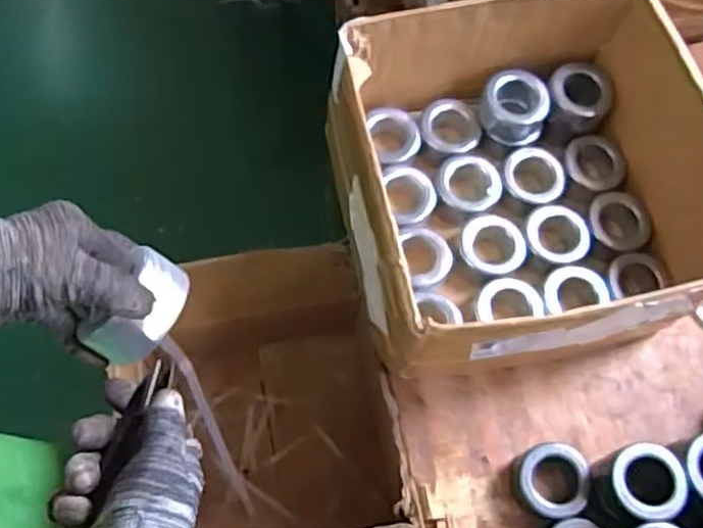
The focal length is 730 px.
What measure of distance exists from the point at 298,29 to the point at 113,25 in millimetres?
478

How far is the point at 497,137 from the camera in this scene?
81.2 cm

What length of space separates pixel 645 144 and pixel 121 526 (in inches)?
25.66

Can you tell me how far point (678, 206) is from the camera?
0.749m

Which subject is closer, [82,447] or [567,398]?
[82,447]

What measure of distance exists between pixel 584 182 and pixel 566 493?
0.333 meters

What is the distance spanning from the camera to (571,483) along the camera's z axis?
70.0 centimetres

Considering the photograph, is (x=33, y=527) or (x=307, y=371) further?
(x=307, y=371)

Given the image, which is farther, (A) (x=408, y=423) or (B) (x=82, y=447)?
(A) (x=408, y=423)

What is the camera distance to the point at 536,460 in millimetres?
693

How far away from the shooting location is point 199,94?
70.13 inches

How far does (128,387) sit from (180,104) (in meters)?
1.481

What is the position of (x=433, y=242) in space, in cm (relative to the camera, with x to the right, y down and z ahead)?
(8.4, -2.2, 75.5)

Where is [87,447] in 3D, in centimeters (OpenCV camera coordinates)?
(-14.7, 10.2, 39.4)

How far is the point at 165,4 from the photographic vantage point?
1751 millimetres

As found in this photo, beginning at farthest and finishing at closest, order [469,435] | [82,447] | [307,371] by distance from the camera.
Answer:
[307,371], [469,435], [82,447]

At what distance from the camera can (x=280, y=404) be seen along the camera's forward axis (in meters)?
1.009

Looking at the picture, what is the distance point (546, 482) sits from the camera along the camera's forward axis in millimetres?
705

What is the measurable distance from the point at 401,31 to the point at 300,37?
103.0cm

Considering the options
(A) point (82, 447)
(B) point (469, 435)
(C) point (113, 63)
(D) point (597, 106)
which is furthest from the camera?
(C) point (113, 63)

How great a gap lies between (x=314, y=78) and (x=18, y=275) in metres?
1.407

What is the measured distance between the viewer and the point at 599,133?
32.19 inches

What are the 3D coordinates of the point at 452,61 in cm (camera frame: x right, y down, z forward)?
(10.8, -21.7, 79.6)
